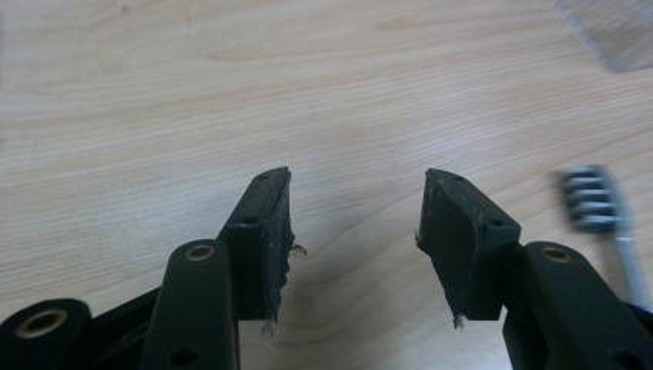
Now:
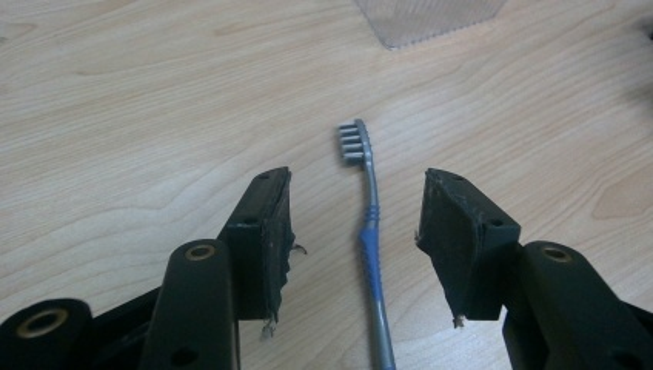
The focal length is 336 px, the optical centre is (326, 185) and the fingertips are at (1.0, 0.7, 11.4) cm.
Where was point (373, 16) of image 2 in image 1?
[586, 27]
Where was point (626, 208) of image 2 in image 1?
out of view
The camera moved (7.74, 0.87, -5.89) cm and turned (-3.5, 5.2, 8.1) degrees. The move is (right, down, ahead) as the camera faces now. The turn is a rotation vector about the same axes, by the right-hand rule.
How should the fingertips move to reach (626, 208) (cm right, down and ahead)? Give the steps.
Match in image 1: out of view, so can't triangulate
Depth by eye ≈ 20.7 cm
Right of the camera ≈ 18.7 cm
Down from the camera ≈ 1.5 cm
From the fingertips = (right, down, depth) - fingertips = (18.7, 1.5, 20.7) - (1.0, 0.7, 11.4) = (17.7, 0.8, 9.3) cm
Between the fingers? no
